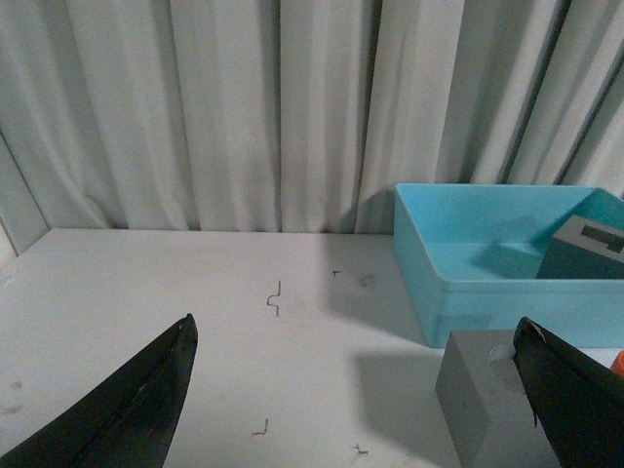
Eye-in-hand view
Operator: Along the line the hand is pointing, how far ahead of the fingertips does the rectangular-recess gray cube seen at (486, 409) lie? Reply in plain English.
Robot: The forward distance from the fingertips along the gripper's pointing direction to the rectangular-recess gray cube seen at (486, 409) is 10.0 cm.
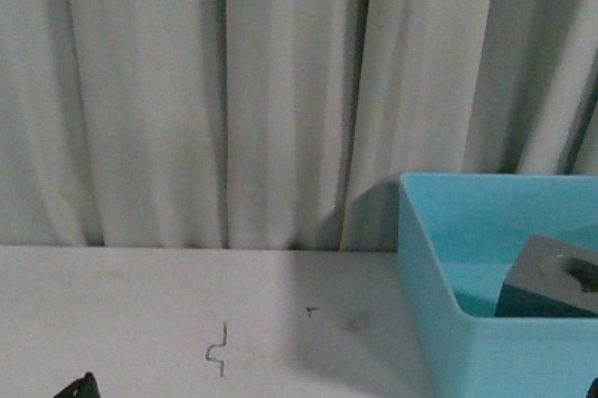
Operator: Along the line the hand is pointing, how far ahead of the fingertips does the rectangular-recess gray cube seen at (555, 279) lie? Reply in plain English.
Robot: The forward distance from the fingertips along the gripper's pointing direction to the rectangular-recess gray cube seen at (555, 279) is 31.3 cm.
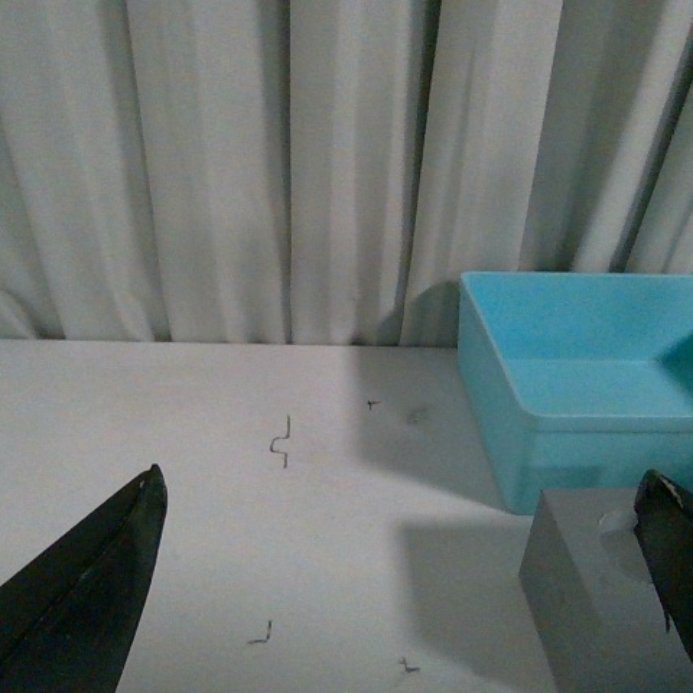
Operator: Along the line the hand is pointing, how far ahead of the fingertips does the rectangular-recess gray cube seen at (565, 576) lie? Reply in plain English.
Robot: The forward distance from the fingertips along the gripper's pointing direction to the rectangular-recess gray cube seen at (565, 576) is 13.1 cm.
